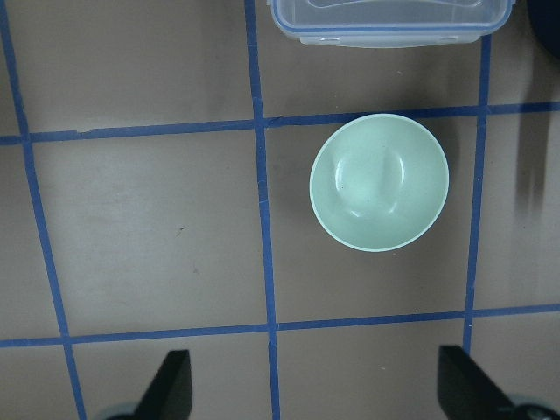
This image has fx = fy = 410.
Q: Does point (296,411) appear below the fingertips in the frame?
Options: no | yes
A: yes
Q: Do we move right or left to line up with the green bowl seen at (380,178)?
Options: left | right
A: right
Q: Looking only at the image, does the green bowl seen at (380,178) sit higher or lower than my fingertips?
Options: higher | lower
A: higher
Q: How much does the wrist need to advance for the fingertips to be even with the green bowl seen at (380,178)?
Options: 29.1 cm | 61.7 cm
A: 29.1 cm
